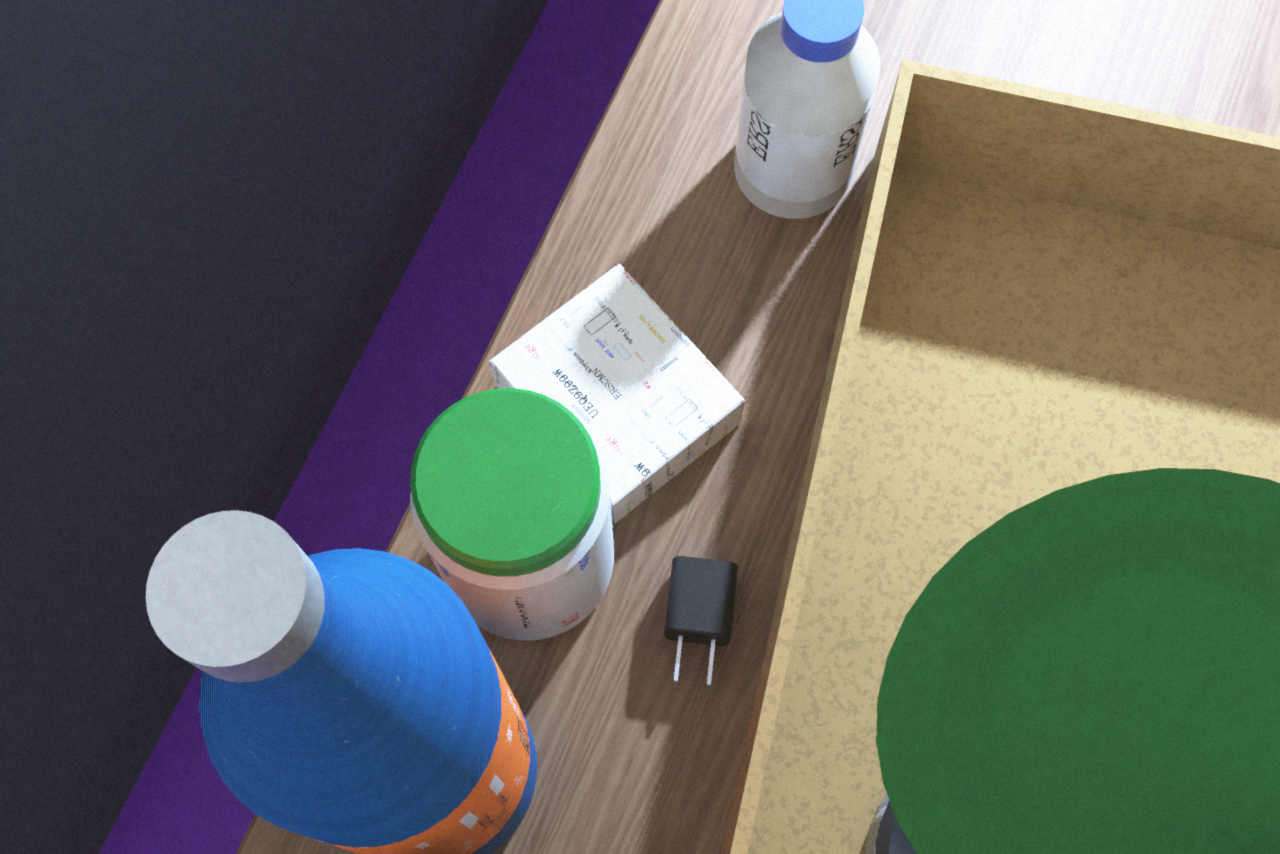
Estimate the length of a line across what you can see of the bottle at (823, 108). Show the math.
Real size ≈ 5.0 cm
Edges: (741, 99), (868, 114)
Size in the image = √((868 − 741)² + (114 − 99)²) = 128 px
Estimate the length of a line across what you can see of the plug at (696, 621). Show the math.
Real size ≈ 2.5 cm
Edges: (666, 618), (731, 625)
Size in the image = √((731 − 666)² + (625 − 618)²) = 65 px
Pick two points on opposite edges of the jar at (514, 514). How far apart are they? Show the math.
Real size ≈ 6.7 cm
Edges: (432, 559), (605, 465)
Size in the image = √((605 − 432)² + (559 − 465)²) = 197 px
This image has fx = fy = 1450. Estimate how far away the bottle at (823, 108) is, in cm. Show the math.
Depth = focal length × real size / size in the image = 1450 × 5.0 / 128 = 56.6 cm
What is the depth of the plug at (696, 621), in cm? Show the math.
Depth = focal length × real size / size in the image = 1450 × 2.5 / 65 = 55.8 cm
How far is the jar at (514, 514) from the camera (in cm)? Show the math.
Depth = focal length × real size / size in the image = 1450 × 6.7 / 197 = 49.3 cm
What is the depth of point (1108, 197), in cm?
62.1
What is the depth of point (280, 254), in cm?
116.3
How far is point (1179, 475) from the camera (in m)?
0.440
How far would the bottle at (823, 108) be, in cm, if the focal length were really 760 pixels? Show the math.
Depth = focal length × real size / size in the image = 760 × 5.0 / 128 = 29.7 cm
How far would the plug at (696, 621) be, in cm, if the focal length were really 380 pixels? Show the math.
Depth = focal length × real size / size in the image = 380 × 2.5 / 65 = 14.6 cm
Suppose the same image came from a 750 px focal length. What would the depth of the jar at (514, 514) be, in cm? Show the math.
Depth = focal length × real size / size in the image = 750 × 6.7 / 197 = 25.5 cm
